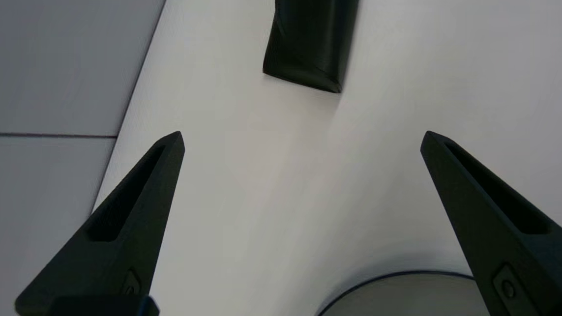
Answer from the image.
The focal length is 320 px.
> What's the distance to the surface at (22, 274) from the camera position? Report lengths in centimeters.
28.8cm.
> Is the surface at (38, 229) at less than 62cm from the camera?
Yes.
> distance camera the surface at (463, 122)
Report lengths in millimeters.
250mm.
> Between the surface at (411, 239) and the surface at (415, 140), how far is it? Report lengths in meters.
0.083m.
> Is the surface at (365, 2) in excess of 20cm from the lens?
Yes.
